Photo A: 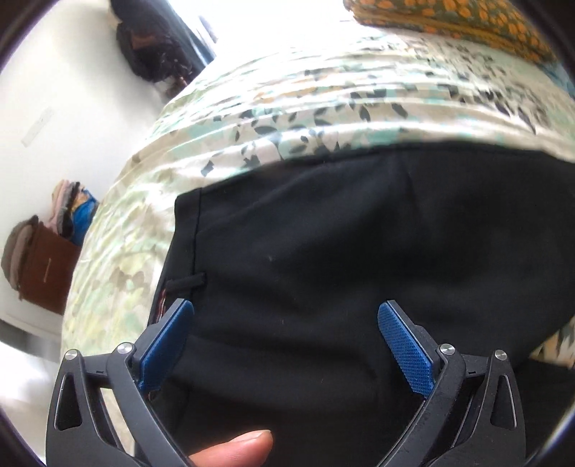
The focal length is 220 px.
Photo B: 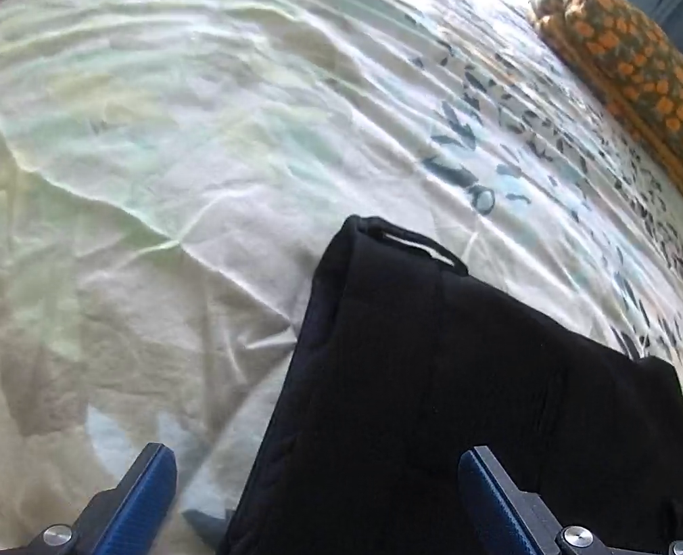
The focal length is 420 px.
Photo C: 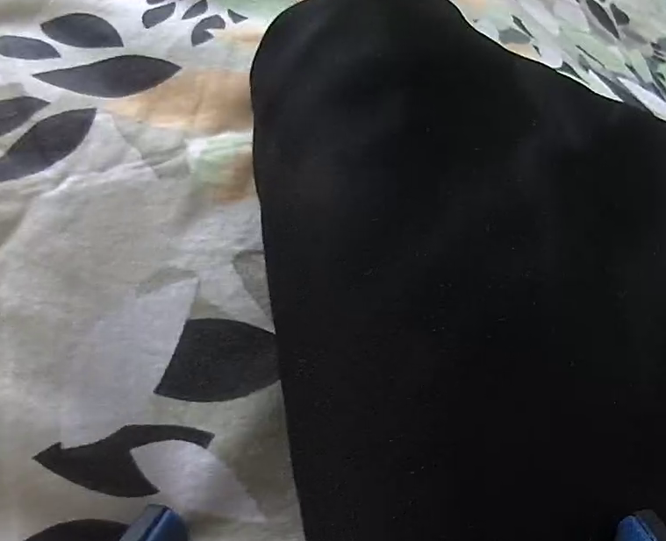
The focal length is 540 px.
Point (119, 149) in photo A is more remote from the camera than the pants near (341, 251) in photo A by 47.5 inches.
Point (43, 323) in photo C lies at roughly 4.5 inches from the camera.
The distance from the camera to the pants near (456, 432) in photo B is 4.8 inches.
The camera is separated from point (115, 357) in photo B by 5.1 inches.
